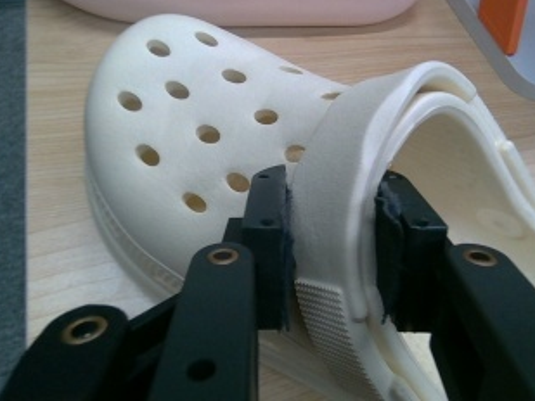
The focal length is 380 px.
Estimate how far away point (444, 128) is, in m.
0.133
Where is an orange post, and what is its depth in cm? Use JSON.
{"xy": [506, 18], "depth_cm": 23.2}
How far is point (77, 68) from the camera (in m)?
0.209
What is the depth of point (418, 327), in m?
0.084
